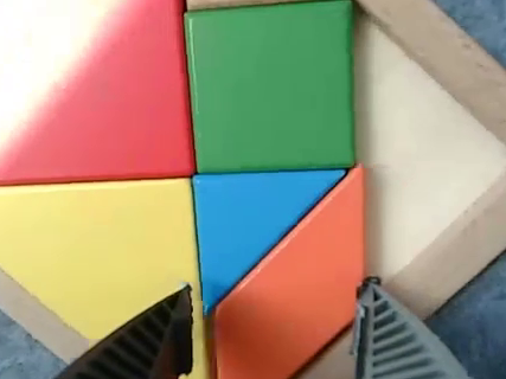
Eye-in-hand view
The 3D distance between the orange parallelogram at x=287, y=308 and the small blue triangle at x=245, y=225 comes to one inch.
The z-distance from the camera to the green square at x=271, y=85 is five inches.
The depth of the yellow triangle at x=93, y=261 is five inches.
